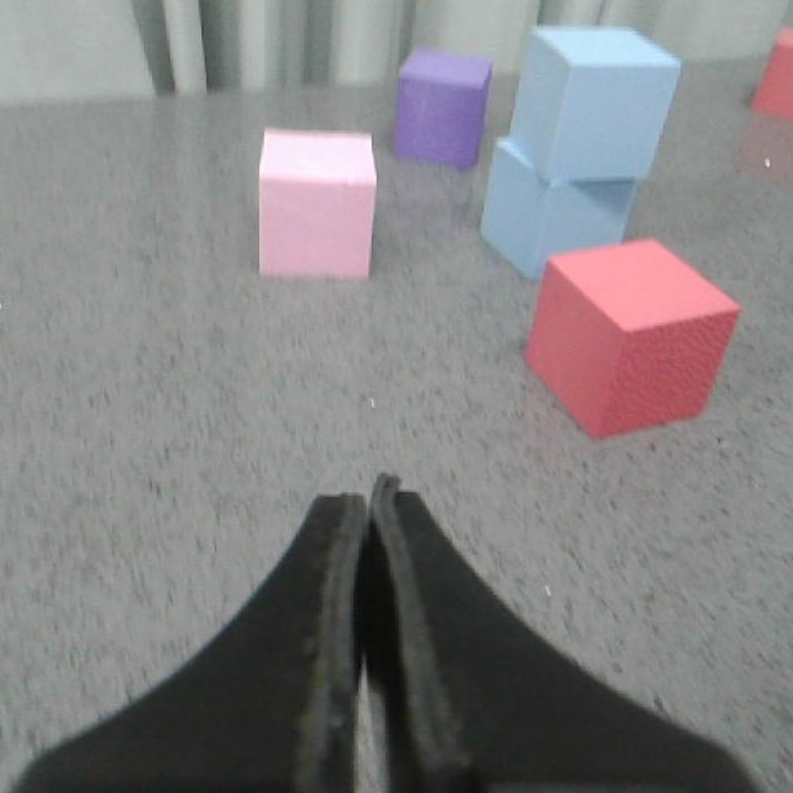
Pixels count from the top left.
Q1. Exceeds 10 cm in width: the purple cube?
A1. nope

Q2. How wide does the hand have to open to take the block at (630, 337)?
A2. 8.4 cm

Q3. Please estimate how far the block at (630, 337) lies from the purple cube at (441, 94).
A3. 29.4 cm

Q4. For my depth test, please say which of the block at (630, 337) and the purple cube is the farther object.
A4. the purple cube

